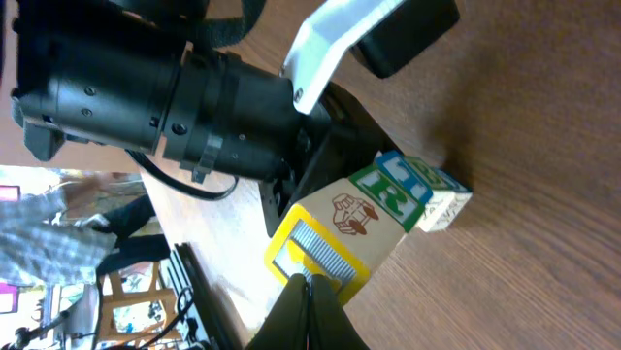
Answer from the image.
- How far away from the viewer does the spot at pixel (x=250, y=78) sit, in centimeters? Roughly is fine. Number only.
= 14
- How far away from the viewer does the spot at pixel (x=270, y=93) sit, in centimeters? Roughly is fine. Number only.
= 14
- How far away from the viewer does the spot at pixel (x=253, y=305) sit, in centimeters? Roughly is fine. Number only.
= 37
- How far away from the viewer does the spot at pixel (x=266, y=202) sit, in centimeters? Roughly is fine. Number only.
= 16
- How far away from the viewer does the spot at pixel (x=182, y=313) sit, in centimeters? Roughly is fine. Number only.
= 44
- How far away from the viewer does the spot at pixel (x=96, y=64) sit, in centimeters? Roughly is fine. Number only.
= 11
